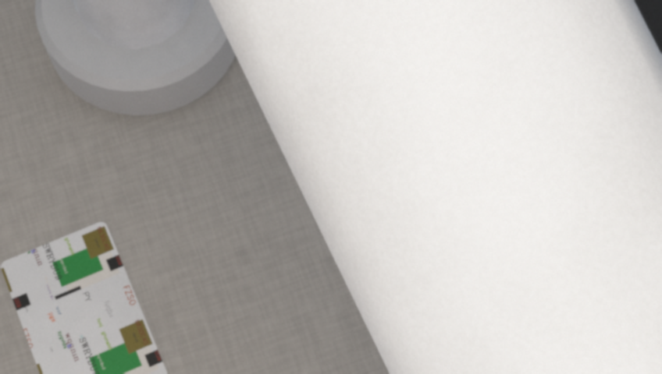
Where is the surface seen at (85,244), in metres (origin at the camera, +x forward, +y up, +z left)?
(0.588, -0.028, 0.119)

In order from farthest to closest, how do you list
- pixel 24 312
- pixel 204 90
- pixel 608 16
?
1. pixel 204 90
2. pixel 24 312
3. pixel 608 16

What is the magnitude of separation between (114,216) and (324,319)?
0.115 meters

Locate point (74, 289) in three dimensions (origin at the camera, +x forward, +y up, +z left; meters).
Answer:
(0.580, -0.049, 0.122)

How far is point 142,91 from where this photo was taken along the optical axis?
0.587 meters

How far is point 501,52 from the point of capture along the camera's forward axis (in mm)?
162

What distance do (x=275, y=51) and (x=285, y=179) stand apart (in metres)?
0.429

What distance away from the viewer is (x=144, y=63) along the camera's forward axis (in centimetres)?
58.7

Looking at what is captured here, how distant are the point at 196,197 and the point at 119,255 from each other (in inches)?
1.85

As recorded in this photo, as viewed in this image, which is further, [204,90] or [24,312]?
[204,90]

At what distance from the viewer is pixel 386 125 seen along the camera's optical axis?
0.165 m

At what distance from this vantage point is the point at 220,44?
0.595 meters

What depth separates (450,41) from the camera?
0.531 feet

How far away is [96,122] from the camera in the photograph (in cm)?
61.4

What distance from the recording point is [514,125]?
6.34 inches

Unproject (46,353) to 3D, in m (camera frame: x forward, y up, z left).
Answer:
(0.568, -0.078, 0.133)

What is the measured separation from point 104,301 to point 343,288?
11.4 centimetres

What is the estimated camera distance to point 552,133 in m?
0.162

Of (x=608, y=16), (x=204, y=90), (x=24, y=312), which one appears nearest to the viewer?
(x=608, y=16)

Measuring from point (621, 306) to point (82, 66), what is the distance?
46.1 centimetres

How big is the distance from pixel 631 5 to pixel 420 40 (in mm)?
38
